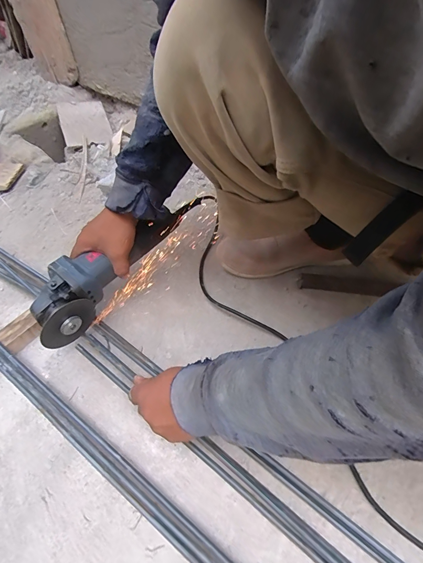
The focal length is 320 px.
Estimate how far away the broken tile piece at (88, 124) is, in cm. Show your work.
Opposite edges: (59, 124), (110, 124)
Actual span ~ 15.0 cm
Span in the image = 110 - 59 = 51 px
Distance from the camera = focal length * actual span / span in the image = 320 * 15.0 / 51 = 94.1 cm
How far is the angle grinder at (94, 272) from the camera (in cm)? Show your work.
Opposite edges: (172, 214), (56, 349)
Actual span ~ 27.1 cm
Span in the image = sqrt((172 - 56)**2 + (349 - 214)**2) = 178 px
Distance from the camera = focal length * actual span / span in the image = 320 * 27.1 / 178 = 48.7 cm
